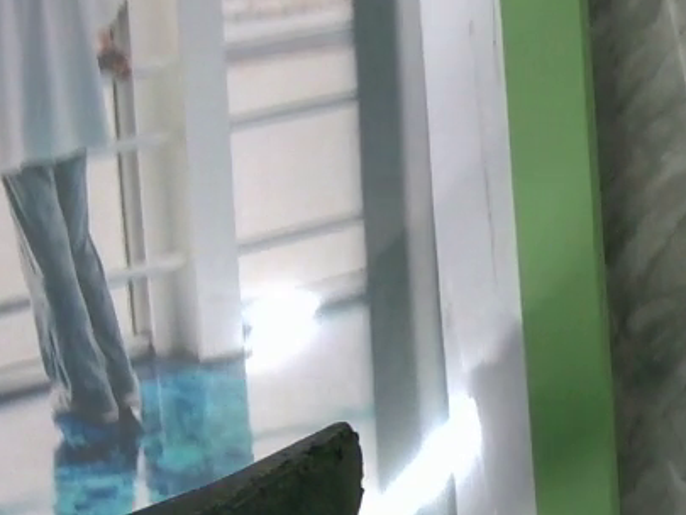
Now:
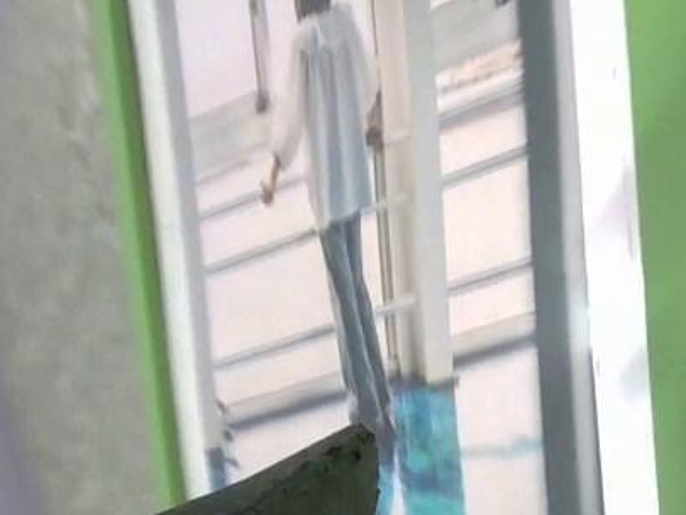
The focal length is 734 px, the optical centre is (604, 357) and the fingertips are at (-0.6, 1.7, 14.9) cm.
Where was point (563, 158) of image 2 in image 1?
[405, 111]
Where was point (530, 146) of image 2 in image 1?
[362, 92]
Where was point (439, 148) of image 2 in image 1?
[225, 82]
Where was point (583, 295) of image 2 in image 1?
[432, 256]
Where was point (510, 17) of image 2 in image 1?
out of view
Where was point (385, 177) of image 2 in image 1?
[133, 110]
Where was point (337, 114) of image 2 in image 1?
[43, 26]
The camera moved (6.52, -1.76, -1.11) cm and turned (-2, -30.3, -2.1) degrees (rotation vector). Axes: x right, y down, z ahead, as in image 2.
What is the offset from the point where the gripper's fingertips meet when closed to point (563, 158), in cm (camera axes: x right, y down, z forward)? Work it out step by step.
Same point in image 1: (405, 111)
Lens distortion: small
Corrected for the turn = (405, 111) rotated by (2, 30.3, 2.1) degrees = (812, 81)
Parallax in x = 812 - 563 = 249 px
Pixels from centre = 812 - 604 = 208 px
Depth = (focal length * move right - pixels from centre * move ahead) / parallax = (734 * 6.52 - 208 * (-1.11)) / 249 = (4785.68 - (-230.88)) / 249 = 5016.56 / 249 = 20.1 cm
Right of the camera = (x - centre x) * depth / focal length = (563 - 604) * 20.1 / 734 = -1.1 cm
Down from the camera = (y - centre y) * depth / focal length = (158 - 357) * 20.1 / 734 = -5.4 cm
From the fingertips = (right, down, depth) - fingertips = (-1.1, -5.4, 20.1) - (-0.6, 1.7, 14.9) = (-0.5, -7.1, 5.2) cm
If I closed now, would that point be between the fingertips? no
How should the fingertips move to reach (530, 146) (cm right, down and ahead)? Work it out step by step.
Same point in image 1: (362, 92)
Lens distortion: small
Corrected for the turn = (362, 92) rotated by (2, 30.3, 2.1) degrees = (770, 68)
Parallax in x = 770 - 530 = 240 px
Pixels from centre = 770 - 604 = 166 px
Depth = (focal length * move right - pixels from centre * move ahead) / parallax = (734 * 6.52 - 166 * (-1.11)) / 240 = (4785.68 - (-184.26)) / 240 = 4969.94 / 240 = 20.7 cm
Right of the camera = (x - centre x) * depth / focal length = (530 - 604) * 20.7 / 734 = -2.1 cm
Down from the camera = (y - centre y) * depth / focal length = (146 - 357) * 20.7 / 734 = -6.0 cm
From the fingertips = (right, down, depth) - fingertips = (-2.1, -6.0, 20.7) - (-0.6, 1.7, 14.9) = (-1.5, -7.7, 5.8) cm
If I closed now, would that point be between the fingertips? no
